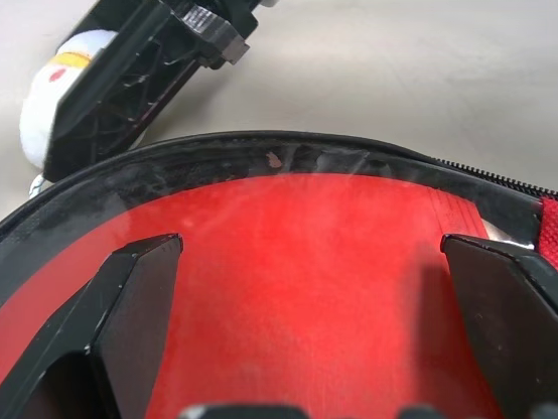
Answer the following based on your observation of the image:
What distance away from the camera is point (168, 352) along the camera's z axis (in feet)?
0.31

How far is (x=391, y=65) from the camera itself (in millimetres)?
226

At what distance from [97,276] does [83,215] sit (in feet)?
0.21

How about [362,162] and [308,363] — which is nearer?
[308,363]

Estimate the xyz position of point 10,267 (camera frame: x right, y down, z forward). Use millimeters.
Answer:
(-77, 17, 114)

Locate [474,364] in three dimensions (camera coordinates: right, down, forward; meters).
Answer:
(0.044, 0.034, 0.088)

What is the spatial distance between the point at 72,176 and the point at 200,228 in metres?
0.05

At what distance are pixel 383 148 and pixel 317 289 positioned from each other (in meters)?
0.06

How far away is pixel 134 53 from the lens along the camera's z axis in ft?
0.45

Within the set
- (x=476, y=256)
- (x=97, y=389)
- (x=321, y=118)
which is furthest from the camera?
(x=321, y=118)

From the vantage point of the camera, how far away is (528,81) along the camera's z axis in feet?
0.69

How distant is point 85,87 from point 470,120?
167 millimetres

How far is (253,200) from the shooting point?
13.1 centimetres

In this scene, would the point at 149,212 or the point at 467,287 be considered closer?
the point at 467,287

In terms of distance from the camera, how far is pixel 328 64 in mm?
230

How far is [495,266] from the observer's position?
7.9 centimetres

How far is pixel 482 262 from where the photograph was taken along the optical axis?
0.08 metres

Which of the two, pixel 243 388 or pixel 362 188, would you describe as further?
pixel 362 188

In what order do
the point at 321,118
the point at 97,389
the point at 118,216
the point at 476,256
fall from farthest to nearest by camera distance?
the point at 321,118, the point at 118,216, the point at 476,256, the point at 97,389

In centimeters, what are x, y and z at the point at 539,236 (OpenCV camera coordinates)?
(7.4, 0.8, 11.3)

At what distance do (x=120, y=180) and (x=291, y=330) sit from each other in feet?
0.25

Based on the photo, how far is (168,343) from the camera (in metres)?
0.10
